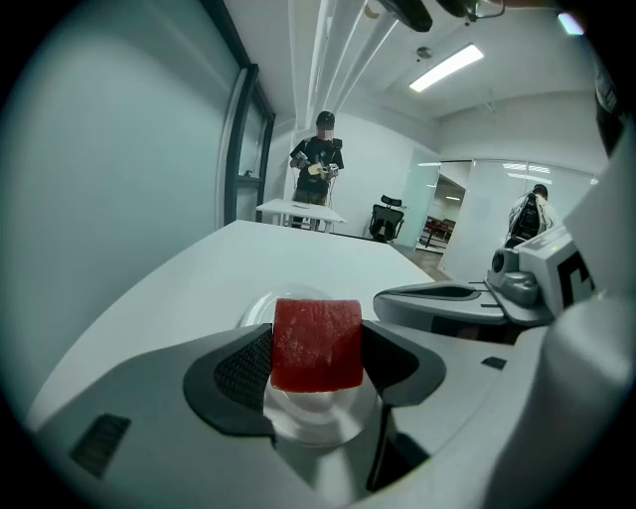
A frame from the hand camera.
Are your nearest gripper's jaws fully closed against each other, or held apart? Held apart by an object
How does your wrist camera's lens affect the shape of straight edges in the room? It makes them look curved
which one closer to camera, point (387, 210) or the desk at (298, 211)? The desk at (298, 211).
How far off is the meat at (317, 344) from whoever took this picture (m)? 0.09m.
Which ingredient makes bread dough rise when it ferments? Yeast
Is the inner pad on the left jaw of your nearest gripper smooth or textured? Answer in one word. Textured
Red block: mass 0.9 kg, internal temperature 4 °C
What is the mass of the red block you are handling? 0.9 kg
